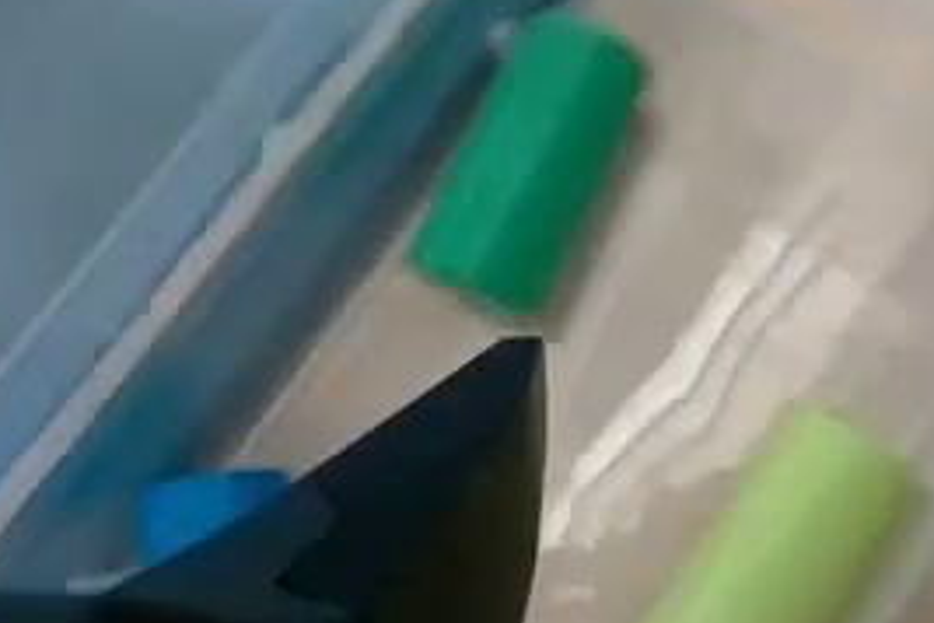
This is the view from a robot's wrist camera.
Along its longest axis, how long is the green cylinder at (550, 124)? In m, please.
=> 0.062m
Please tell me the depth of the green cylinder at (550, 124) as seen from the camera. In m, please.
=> 0.237m
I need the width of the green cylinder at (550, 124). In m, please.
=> 0.031m
